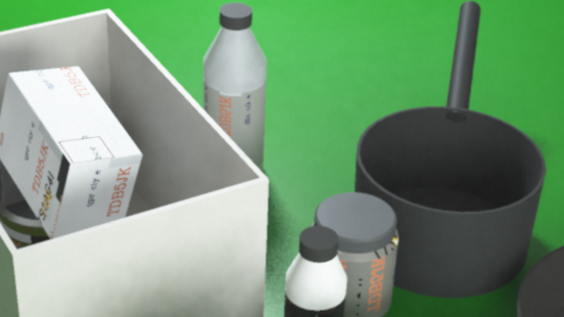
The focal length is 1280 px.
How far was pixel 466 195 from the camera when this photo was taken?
1.24 m

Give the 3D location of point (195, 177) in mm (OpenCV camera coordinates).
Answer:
(-73, 16, 1086)

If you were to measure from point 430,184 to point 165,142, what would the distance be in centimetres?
28.0

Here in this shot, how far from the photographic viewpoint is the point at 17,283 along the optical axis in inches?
35.36

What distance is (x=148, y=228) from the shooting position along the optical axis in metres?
0.93

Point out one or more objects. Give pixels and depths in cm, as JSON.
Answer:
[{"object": "bottle", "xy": [237, 82], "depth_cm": 118.5}, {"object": "jar", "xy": [363, 251], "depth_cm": 103.8}, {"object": "pot", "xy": [454, 178], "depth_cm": 124.4}, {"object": "box", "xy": [65, 150], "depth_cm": 99.5}]

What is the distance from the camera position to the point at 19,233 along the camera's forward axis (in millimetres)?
1140

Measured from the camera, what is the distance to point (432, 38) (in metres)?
1.51

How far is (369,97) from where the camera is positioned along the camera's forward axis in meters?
1.40

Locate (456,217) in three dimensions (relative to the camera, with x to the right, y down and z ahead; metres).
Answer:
(0.146, 0.049, 1.068)

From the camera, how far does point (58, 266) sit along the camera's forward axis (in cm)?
90.9

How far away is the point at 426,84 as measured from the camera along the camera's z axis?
4.671 ft
